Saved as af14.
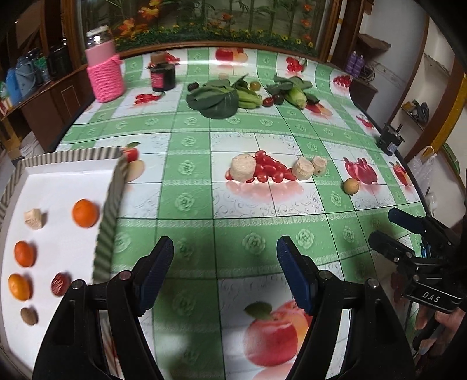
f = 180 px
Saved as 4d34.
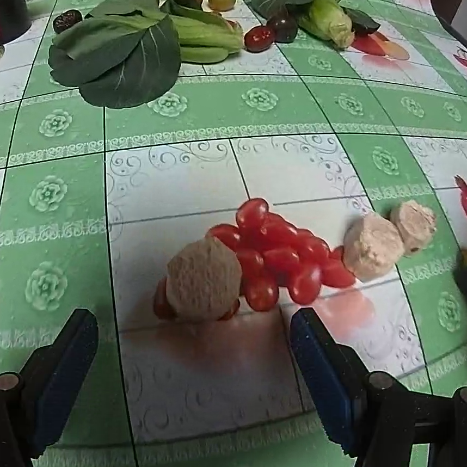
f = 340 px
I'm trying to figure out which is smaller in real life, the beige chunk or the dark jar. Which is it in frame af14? The beige chunk
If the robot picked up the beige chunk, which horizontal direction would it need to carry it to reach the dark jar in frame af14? Left
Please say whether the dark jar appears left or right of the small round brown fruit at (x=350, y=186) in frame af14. Left
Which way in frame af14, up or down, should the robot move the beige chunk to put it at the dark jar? Up
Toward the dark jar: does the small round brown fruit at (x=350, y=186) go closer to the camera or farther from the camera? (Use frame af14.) Farther
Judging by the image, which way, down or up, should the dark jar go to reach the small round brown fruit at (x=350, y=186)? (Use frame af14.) Down
